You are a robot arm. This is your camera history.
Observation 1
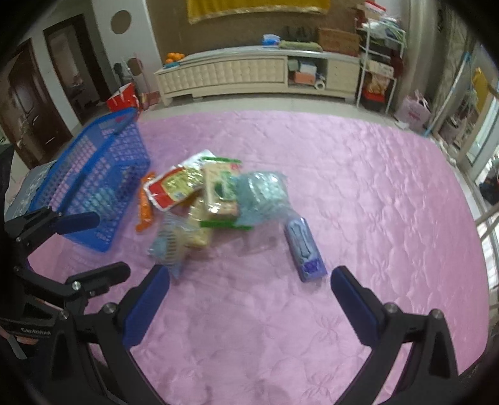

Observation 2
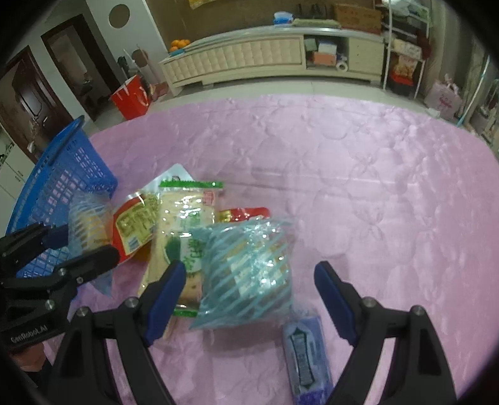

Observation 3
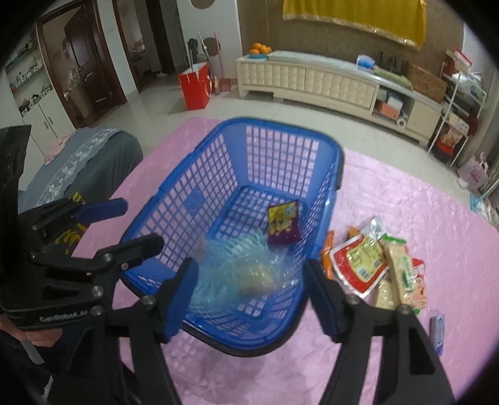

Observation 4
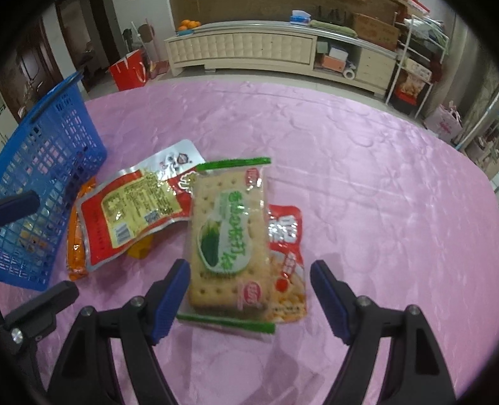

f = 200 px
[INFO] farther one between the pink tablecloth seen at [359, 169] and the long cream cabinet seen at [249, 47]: The long cream cabinet
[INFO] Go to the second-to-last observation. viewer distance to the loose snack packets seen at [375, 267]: 23.4 centimeters
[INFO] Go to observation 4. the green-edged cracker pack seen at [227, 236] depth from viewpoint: 12.5 centimeters
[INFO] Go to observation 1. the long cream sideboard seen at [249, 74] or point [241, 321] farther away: The long cream sideboard seen at [249, 74]
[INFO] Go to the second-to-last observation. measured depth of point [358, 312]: 6.0 centimeters
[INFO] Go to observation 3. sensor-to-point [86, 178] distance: 48.4 centimeters
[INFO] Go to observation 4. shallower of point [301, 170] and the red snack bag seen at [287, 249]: The red snack bag seen at [287, 249]
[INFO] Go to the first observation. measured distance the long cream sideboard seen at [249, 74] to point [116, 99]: 114.1 centimeters
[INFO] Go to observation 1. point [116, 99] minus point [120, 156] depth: 92.6 centimeters
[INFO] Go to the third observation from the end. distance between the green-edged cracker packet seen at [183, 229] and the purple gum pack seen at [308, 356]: 13.8 centimeters
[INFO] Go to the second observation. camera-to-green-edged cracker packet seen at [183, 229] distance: 15.7 centimeters
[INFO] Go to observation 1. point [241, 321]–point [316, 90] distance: 162.6 centimeters
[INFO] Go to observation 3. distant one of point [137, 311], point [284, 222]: Point [284, 222]
